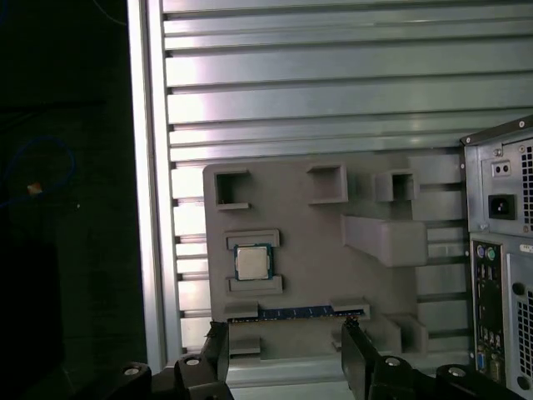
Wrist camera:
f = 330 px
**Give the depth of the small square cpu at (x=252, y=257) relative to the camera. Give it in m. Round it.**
about 0.33 metres

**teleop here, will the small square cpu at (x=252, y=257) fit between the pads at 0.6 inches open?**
nope

